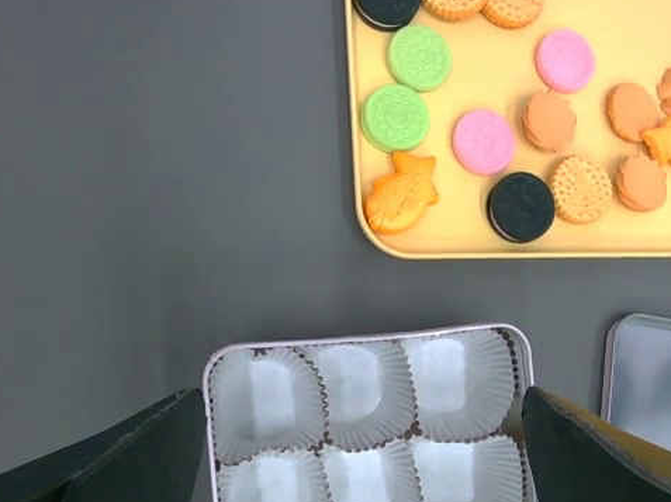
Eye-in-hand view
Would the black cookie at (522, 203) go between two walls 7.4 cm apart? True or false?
True
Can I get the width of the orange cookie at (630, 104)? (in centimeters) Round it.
Roughly 4 cm.
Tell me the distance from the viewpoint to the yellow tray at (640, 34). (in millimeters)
404 mm or so.
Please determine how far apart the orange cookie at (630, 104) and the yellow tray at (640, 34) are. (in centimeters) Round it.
Looks like 6 cm.
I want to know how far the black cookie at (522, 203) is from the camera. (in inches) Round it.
Roughly 14 in.
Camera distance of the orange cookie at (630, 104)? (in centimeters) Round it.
It's about 39 cm away.
